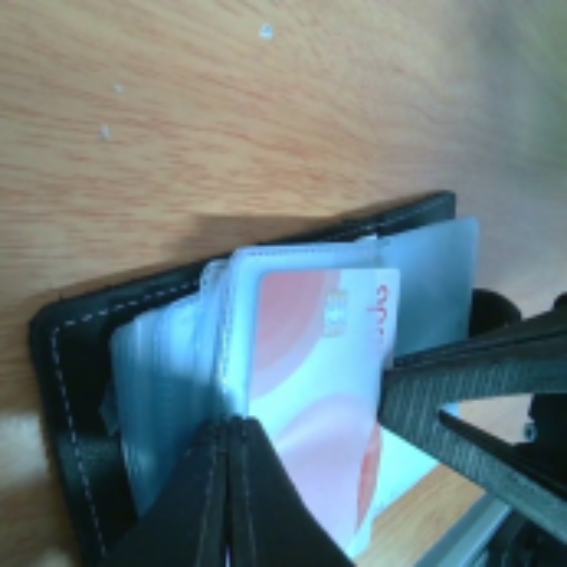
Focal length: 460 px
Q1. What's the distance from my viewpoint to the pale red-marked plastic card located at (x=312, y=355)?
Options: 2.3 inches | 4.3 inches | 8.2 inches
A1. 4.3 inches

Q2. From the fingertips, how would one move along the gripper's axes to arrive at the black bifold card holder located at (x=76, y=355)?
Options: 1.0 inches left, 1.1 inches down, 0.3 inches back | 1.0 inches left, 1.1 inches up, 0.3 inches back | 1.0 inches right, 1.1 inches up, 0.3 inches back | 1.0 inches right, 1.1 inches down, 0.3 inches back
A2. 1.0 inches left, 1.1 inches up, 0.3 inches back

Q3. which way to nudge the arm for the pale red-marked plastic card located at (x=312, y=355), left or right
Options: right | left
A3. right

